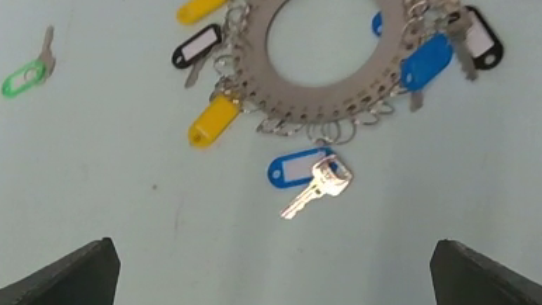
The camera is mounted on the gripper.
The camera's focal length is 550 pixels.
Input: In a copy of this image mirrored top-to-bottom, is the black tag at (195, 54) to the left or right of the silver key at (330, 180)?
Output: left
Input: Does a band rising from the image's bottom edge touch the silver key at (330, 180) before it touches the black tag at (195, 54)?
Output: yes
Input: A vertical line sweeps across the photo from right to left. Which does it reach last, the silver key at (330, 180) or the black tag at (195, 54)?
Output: the black tag
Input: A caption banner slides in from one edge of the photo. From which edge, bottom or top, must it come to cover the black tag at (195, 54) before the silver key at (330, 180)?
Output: top
